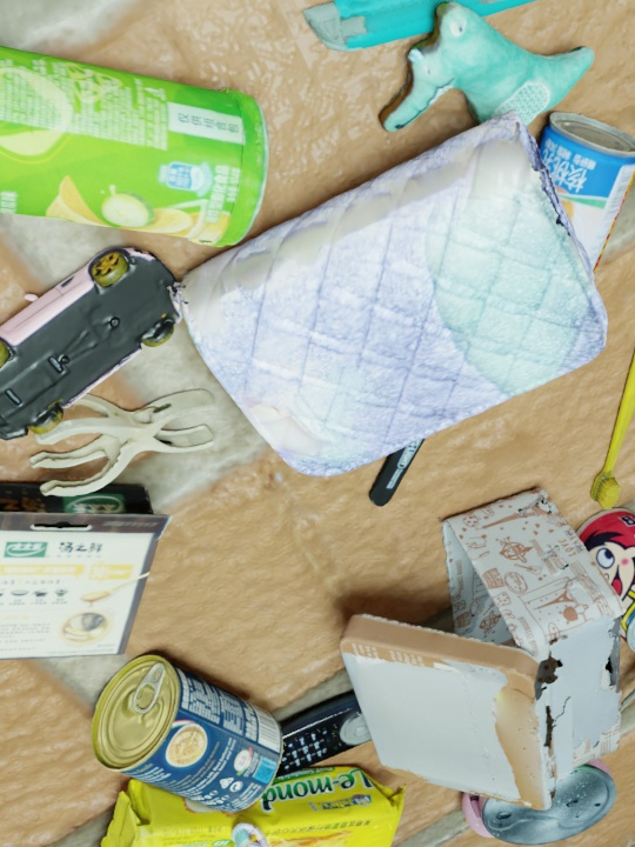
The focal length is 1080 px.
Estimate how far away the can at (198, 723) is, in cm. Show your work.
Opposite edges: (97, 701), (277, 772)
Physical span ≈ 13.0 cm
Span in pixels = √((277 − 97)² + (772 − 701)²) = 193 px
Distance from the camera = focal length × physical span / span in pixels = 1080 × 13.0 / 193 = 72.7 cm
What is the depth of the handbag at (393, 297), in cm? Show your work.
Opposite edges: (227, 394), (570, 222)
Physical span ≈ 19.7 cm
Span in pixels = √((570 − 227)² + (394 − 222)²) = 384 px
Distance from the camera = focal length × physical span / span in pixels = 1080 × 19.7 / 384 = 55.4 cm
